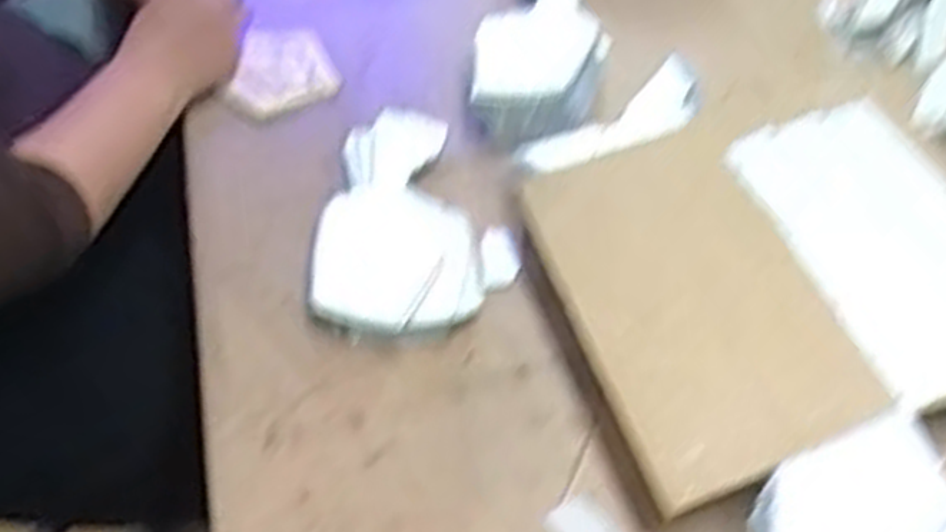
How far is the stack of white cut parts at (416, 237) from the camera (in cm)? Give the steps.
Opposite edges: (409, 110), (409, 334)
True size ≈ 16.4 cm
Apparent size = 334 − 110 = 224 px
Focal length ≈ 1150 px
Depth = focal length × true size ÷ apparent size = 1150 × 16.4 ÷ 224 = 84.2 cm
